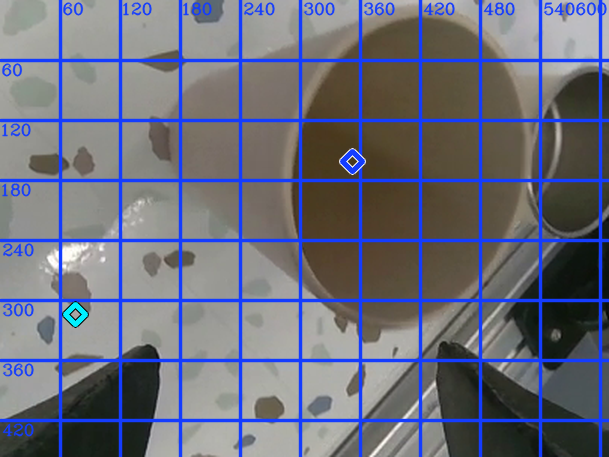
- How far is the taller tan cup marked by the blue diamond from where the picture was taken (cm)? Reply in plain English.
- Maybe 24.2 cm.
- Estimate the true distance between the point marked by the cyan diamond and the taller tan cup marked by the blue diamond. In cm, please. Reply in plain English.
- ~13.1 cm
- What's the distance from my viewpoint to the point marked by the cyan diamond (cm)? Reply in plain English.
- It's 24.7 cm away.
